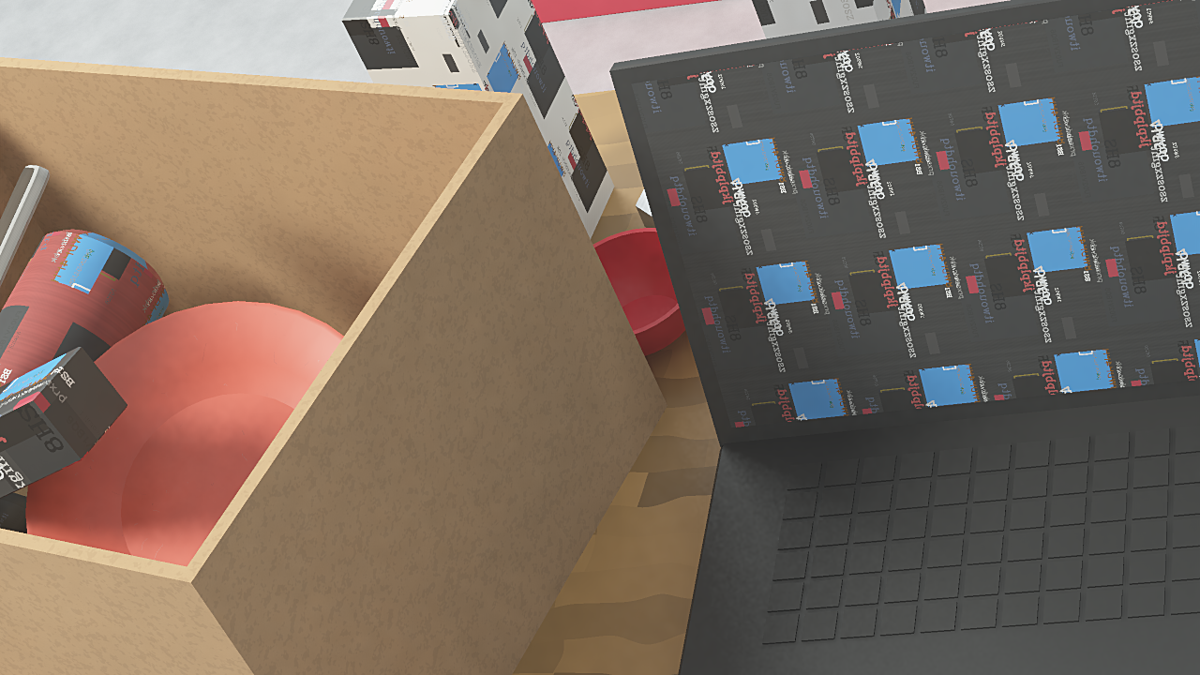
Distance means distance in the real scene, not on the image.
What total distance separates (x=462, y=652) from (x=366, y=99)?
274 mm

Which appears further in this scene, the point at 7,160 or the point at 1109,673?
the point at 7,160

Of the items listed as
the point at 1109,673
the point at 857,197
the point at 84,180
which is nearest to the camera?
the point at 1109,673

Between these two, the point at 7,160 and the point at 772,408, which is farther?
the point at 7,160

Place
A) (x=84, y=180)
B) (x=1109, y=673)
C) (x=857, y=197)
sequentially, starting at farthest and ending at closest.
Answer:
1. (x=84, y=180)
2. (x=857, y=197)
3. (x=1109, y=673)

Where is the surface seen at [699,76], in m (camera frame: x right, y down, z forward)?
(0.047, -0.122, 1.223)

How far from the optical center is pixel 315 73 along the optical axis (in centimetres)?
329.4

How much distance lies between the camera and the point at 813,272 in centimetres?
126.1

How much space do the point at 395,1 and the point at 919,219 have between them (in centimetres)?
32.0

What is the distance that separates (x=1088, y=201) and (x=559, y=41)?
2002mm

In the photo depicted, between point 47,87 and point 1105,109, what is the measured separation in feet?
1.882

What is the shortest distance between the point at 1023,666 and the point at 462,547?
26.7 cm

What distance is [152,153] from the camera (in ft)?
4.619

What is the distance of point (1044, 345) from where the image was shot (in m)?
1.249

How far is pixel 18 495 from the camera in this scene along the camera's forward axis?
141.7 cm

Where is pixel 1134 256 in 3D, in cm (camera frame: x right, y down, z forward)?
(24.8, -3.8, 121.3)

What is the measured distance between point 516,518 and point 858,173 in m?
0.235

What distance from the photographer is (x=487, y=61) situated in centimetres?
138.7

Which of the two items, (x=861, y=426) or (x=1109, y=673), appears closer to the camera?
(x=1109, y=673)

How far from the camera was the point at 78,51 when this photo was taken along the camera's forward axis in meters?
3.525

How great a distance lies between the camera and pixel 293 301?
1.456 m

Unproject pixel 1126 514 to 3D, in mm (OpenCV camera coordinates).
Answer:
(243, 82, 1205)

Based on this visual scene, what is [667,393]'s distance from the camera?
138.3 centimetres
